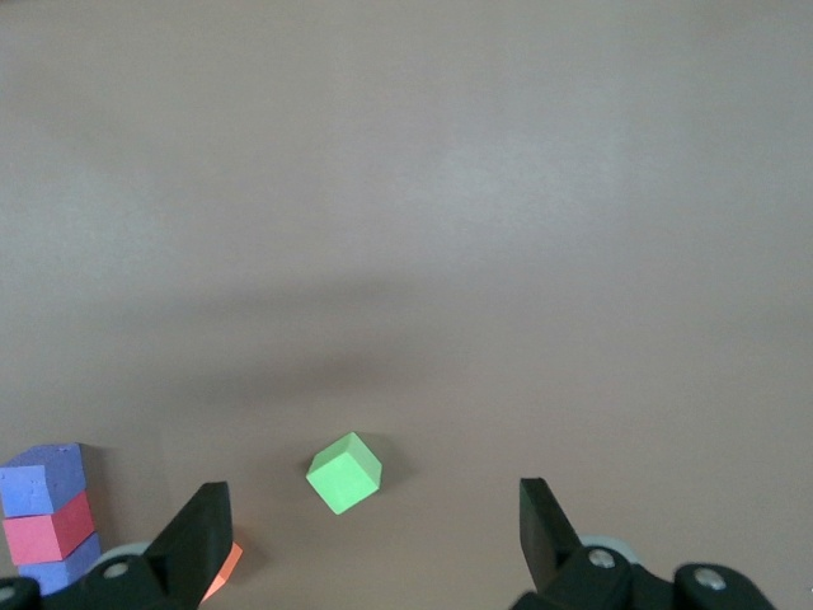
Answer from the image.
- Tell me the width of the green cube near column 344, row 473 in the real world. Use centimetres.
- About 7.8 cm
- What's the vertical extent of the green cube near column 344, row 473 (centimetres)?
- About 6.1 cm
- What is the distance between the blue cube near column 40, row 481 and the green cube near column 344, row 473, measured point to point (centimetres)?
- About 35.0 cm
